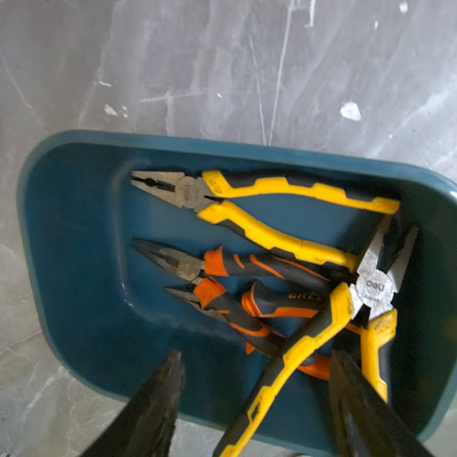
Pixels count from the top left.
Prompt: If someone accidentally deleted half the image and the part of the tub @ x=62, y=237 survived, which half went, right or left?
Response: right

Prompt: Which side of the gripper, from the camera's view, would an incorrect description put the yellow pliers @ x=374, y=286 on, left or right?
Response: left

